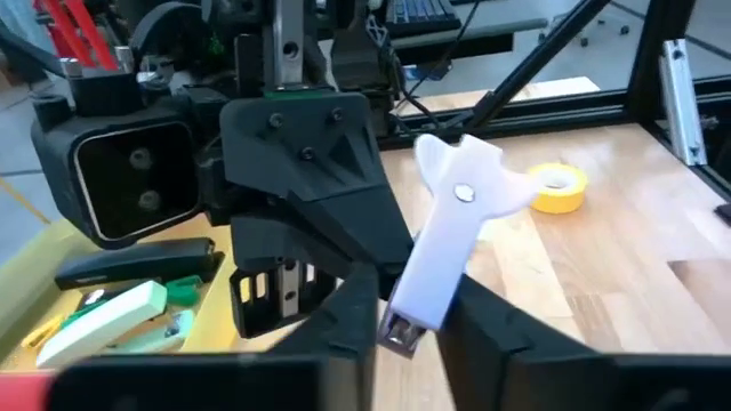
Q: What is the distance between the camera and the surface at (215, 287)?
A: The camera is separated from the surface at (215, 287) by 304 mm.
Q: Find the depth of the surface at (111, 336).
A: The camera is separated from the surface at (111, 336) by 313 mm.
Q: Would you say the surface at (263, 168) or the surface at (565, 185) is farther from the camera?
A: Comparing how far the surface at (263, 168) and the surface at (565, 185) are from the camera, the farther is the surface at (565, 185).
